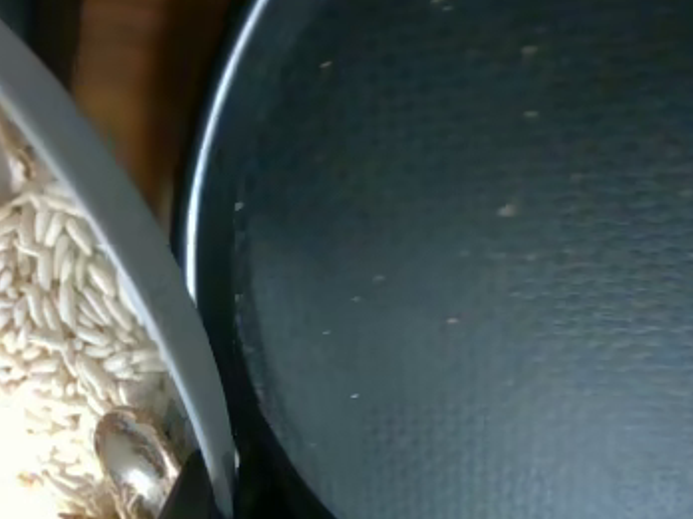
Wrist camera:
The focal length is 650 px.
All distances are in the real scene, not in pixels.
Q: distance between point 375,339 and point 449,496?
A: Point 449,496 lies at a distance from point 375,339 of about 2.9 inches.
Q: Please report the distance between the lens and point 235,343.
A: The distance between the lens and point 235,343 is 9.1 inches.
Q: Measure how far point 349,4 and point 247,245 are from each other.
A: A straight line from point 349,4 to point 247,245 would be 3.2 inches long.
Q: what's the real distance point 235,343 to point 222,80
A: Taking depth into account, point 235,343 and point 222,80 are 3.7 inches apart.
